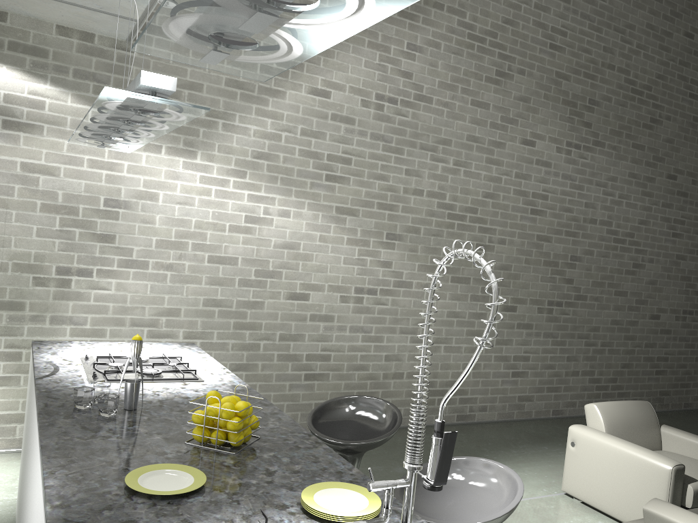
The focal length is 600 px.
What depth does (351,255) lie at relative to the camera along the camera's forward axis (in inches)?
213

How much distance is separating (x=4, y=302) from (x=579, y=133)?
5.77 m

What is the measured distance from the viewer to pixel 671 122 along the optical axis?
739 cm

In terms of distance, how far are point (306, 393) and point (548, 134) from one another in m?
3.72

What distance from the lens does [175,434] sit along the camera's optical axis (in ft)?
6.82

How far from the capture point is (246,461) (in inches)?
74.8

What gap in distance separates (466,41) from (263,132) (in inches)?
90.8

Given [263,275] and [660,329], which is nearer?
[263,275]

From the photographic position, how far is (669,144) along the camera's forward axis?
7.40m

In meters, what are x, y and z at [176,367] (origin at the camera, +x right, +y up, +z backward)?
(-0.84, -0.51, -2.92)

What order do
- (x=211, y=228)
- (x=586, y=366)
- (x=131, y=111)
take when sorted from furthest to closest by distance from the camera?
(x=586, y=366), (x=211, y=228), (x=131, y=111)

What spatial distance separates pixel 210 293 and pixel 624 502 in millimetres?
3338

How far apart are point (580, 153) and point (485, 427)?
3.16 m

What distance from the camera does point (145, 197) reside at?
4531mm

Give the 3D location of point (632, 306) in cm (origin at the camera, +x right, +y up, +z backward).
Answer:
(343, -54, -731)

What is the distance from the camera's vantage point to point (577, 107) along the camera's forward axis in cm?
661

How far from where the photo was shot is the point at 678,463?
3843 millimetres

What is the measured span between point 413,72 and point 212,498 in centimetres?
472

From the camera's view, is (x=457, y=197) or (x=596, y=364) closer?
(x=457, y=197)

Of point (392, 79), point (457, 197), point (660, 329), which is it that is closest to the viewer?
point (392, 79)

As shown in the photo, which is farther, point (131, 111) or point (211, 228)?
point (211, 228)

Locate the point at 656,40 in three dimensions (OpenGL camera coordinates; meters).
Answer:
(3.63, 2.62, -7.15)

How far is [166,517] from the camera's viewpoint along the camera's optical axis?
148 cm
